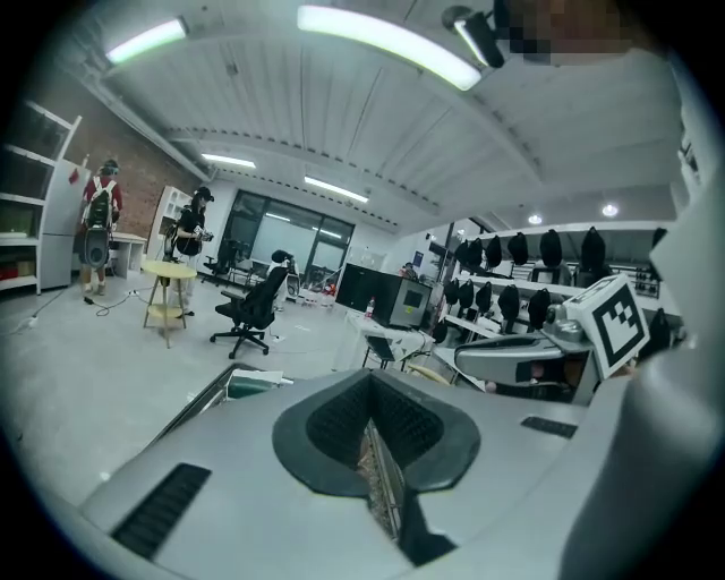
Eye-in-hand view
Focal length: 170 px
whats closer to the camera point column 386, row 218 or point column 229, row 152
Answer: Should be point column 229, row 152.
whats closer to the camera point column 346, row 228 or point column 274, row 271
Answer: Should be point column 274, row 271.
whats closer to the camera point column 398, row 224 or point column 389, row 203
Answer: Should be point column 389, row 203.
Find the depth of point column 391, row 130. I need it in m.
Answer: Depth: 1.59 metres.
